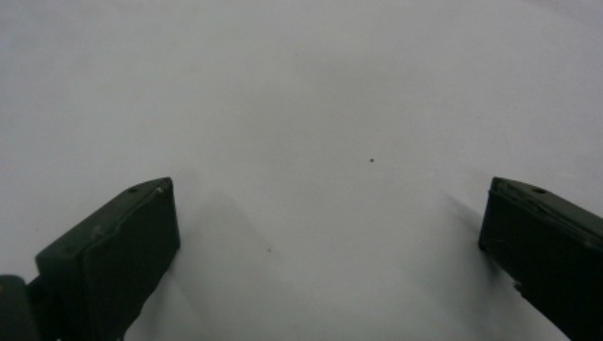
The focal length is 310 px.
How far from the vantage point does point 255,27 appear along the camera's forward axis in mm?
138

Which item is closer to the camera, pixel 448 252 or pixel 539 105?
pixel 448 252

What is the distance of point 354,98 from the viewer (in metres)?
0.12

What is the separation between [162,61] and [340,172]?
0.09 metres

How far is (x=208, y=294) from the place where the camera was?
0.09 meters

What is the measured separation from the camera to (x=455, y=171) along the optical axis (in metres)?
0.11

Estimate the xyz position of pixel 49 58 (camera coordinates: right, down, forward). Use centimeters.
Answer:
(-10.8, -4.8, 13.1)

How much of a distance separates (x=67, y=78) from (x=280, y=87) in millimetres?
89

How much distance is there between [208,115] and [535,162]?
11.9 cm

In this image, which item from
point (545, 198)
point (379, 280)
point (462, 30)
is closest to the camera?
point (545, 198)

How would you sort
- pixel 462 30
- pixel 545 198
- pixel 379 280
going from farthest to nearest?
pixel 462 30
pixel 379 280
pixel 545 198

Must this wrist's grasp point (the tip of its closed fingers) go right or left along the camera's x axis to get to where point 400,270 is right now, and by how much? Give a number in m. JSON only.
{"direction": "right", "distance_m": 0.021}

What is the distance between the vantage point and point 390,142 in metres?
0.11

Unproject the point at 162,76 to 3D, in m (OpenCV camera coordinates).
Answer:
(-0.057, -0.039, 0.126)

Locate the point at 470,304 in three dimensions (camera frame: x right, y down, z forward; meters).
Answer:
(0.048, 0.039, 0.088)

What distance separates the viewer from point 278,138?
11.3 cm

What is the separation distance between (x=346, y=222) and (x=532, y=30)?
0.405 ft

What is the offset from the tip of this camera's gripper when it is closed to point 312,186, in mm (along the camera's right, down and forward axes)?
(-5, -1, -8)

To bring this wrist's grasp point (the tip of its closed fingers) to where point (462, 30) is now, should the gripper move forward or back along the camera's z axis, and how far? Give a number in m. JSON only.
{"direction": "forward", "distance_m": 0.024}

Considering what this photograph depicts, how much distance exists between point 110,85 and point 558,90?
0.18 meters

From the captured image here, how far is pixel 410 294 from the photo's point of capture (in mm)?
89

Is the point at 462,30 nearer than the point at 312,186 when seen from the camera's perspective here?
No

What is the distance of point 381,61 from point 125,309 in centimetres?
12.1

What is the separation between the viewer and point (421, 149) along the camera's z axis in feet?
0.36

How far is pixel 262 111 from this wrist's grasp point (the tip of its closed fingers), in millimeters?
38

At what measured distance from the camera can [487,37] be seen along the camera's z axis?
0.13 metres

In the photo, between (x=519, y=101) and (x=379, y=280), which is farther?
(x=519, y=101)
